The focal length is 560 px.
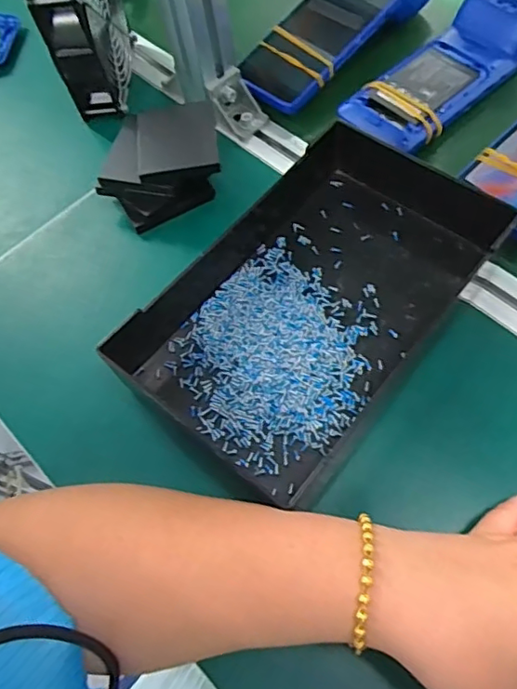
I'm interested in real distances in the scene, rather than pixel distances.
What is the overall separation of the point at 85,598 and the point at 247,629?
0.262ft

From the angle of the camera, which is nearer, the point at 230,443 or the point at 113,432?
the point at 230,443

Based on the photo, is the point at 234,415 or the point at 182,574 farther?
the point at 234,415

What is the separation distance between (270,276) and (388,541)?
223mm

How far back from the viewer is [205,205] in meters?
0.486

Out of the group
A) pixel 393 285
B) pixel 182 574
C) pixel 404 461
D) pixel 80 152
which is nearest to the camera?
pixel 182 574

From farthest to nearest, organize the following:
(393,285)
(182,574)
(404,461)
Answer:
(393,285) > (404,461) > (182,574)

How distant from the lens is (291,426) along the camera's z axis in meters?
0.374

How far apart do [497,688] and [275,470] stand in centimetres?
16.6

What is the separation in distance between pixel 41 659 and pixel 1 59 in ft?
1.944

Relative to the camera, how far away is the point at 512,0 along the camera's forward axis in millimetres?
489

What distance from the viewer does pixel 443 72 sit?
504mm

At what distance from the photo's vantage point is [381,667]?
1.005ft

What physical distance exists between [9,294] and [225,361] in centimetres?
19.1

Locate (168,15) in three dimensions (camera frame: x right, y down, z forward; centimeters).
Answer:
(-7.2, -26.5, 45.4)

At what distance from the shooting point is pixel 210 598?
0.270m

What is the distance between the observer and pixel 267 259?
1.436 ft

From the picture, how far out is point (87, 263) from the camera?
0.468 m

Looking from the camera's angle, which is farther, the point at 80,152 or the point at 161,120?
the point at 80,152

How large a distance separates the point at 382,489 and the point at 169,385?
0.531 feet

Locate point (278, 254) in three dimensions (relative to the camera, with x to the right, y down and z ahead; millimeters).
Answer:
(16, -70, 438)

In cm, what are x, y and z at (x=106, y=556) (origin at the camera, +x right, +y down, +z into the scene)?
(-7.5, 10.4, 28.2)

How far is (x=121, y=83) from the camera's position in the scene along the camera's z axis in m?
0.539
